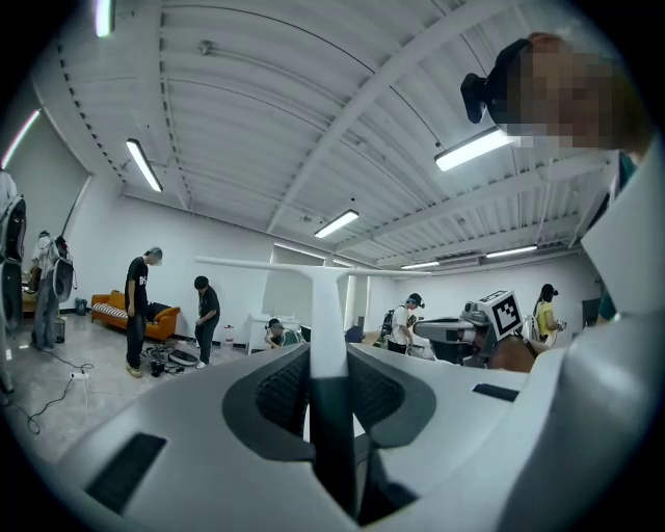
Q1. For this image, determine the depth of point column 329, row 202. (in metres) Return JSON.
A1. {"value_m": 2.532}

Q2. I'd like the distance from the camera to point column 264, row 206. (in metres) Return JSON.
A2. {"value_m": 2.817}

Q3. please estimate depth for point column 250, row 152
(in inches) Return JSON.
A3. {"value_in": 62.1}

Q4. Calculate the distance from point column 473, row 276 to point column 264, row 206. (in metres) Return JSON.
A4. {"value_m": 5.524}

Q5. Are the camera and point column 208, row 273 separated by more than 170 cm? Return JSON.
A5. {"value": true}

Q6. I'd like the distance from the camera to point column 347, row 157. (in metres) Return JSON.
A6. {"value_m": 1.603}

